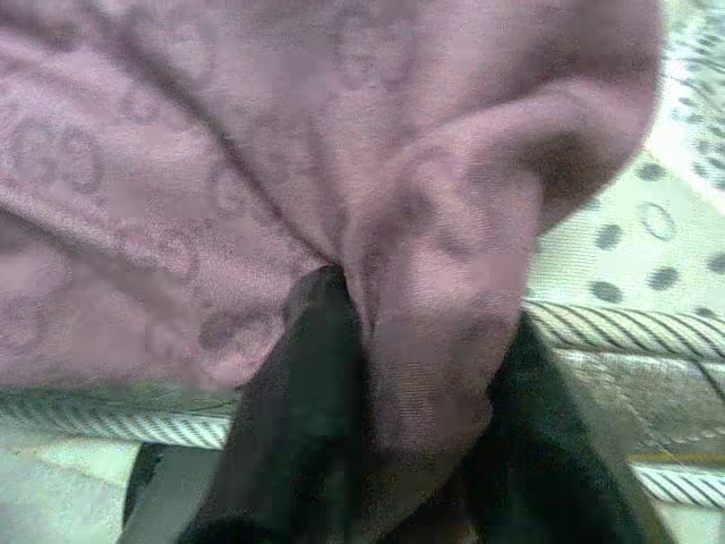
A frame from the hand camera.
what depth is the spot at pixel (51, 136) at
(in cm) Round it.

9 centimetres

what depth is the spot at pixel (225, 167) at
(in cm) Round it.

9 centimetres

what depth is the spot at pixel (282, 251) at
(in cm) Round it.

10 centimetres

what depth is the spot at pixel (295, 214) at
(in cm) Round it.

9 centimetres

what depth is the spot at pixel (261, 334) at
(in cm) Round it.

10 centimetres

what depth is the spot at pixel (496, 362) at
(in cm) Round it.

6 centimetres

